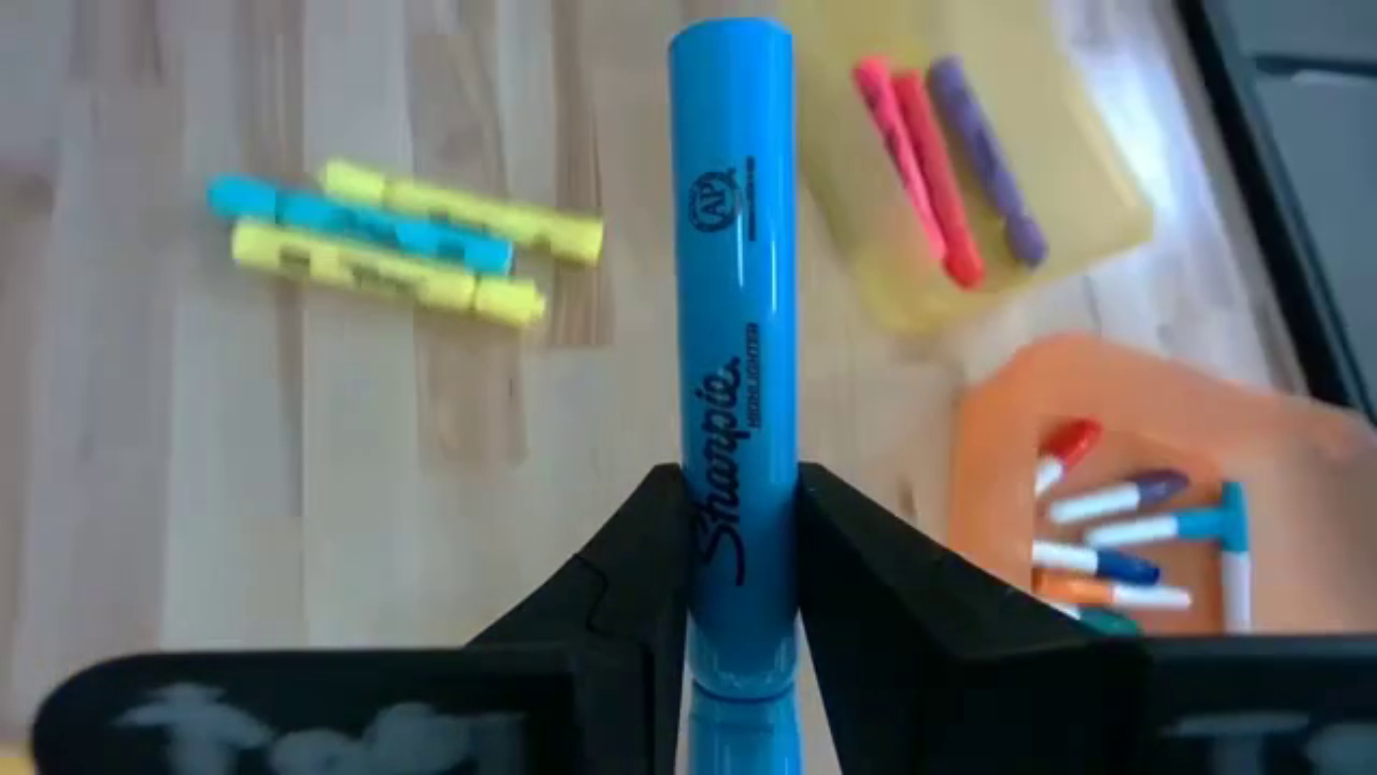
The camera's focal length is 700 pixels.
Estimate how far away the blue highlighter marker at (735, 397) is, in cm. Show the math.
Real size ≈ 1.6 cm
Opposite edges: (679, 399), (798, 395)
Size in pixels = √((798 - 679)² + (399 - 395)²) = 119 px
Distance from the camera = focal length · real size / size in pixels = 700 · 1.6 / 119 = 9.4 cm
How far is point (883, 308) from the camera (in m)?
0.345
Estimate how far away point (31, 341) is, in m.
0.264
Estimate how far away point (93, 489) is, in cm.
25.6
